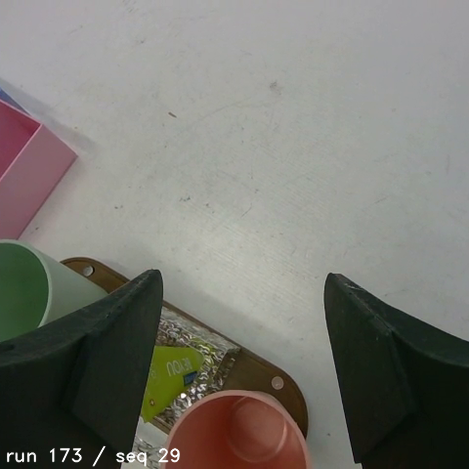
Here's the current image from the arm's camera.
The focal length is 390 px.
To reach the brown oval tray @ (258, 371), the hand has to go right.
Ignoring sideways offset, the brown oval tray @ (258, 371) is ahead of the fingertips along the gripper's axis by 2 inches.
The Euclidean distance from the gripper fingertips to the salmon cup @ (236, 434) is 10 inches.
